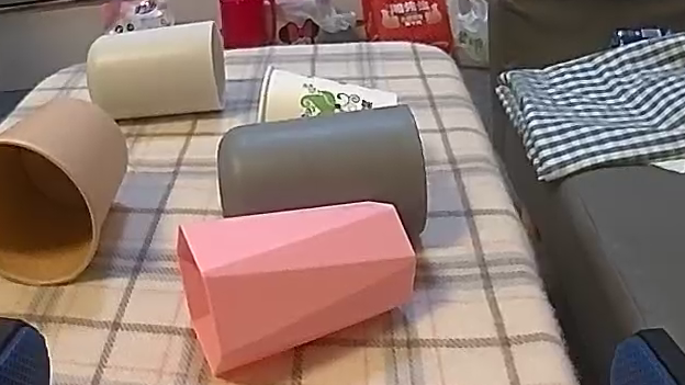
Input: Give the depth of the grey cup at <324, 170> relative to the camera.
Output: 339 millimeters.
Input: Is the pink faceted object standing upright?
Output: No, it's lying on its side.
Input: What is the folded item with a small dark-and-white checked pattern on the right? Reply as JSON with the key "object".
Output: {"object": "checked cloth"}
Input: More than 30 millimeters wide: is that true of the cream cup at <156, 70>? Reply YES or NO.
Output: YES.
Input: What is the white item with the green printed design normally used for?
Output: It is a paper cup, normally used for holding drinks.
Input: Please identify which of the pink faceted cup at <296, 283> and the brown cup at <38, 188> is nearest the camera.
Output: The pink faceted cup.
